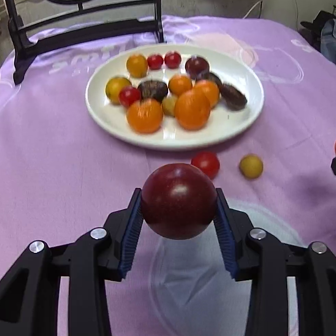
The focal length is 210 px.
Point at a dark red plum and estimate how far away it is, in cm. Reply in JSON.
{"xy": [179, 200], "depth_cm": 9.7}
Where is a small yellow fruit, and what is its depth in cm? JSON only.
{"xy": [251, 166], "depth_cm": 21.2}
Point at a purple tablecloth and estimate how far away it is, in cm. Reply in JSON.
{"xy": [44, 163], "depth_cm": 22.7}
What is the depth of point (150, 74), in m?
0.348
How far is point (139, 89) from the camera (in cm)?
27.9
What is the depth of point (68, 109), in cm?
29.0
